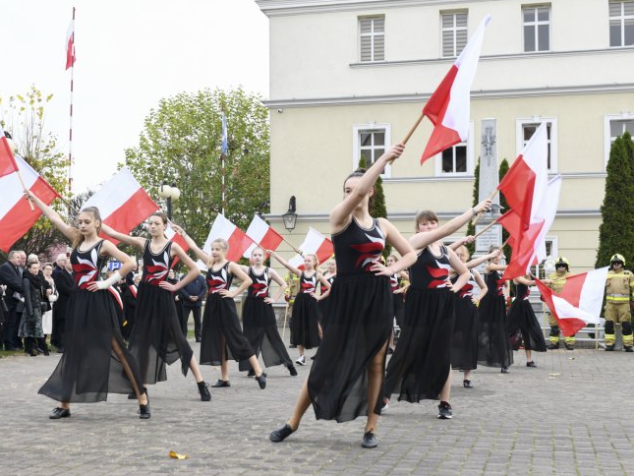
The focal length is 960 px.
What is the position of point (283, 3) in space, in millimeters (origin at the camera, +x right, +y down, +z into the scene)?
(-1221, -8513, 35112)

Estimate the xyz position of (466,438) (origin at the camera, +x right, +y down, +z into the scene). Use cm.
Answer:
(129, 173, 833)

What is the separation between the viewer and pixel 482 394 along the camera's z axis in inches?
482

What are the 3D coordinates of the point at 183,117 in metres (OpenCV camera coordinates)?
(-8.23, -7.41, 59.01)

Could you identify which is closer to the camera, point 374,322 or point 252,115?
point 374,322

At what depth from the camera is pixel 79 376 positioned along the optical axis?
9.07m

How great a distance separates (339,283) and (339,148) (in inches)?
1068

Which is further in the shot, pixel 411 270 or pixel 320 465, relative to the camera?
pixel 411 270

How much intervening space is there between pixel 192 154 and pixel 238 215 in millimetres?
4864

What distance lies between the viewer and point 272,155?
35330 millimetres

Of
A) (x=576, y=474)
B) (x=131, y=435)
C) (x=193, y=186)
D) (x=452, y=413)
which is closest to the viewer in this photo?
(x=576, y=474)

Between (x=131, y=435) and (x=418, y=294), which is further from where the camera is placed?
(x=418, y=294)

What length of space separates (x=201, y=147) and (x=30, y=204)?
48648mm

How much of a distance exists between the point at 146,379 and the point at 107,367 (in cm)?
162

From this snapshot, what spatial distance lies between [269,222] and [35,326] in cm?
1686

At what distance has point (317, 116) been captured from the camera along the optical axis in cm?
3491

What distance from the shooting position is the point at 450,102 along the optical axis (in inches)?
347

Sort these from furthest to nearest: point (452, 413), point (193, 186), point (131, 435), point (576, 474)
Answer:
point (193, 186), point (452, 413), point (131, 435), point (576, 474)

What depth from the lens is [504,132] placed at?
33.2 meters

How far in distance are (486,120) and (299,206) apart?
1216 cm

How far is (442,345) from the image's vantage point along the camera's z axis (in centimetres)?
980

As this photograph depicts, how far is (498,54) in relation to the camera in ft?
110

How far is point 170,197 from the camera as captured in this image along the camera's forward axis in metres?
28.3
